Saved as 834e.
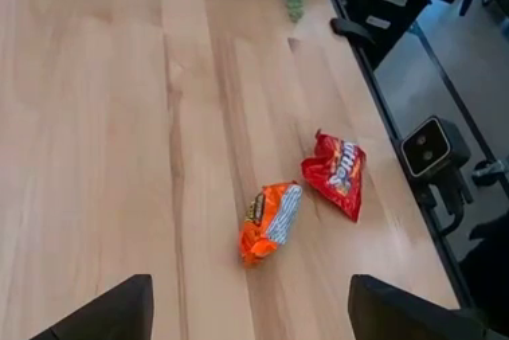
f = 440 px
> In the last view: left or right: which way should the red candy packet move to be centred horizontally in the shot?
left
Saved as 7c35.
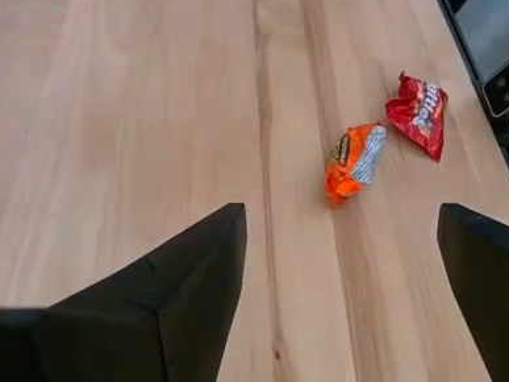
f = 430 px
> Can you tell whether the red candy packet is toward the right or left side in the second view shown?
right
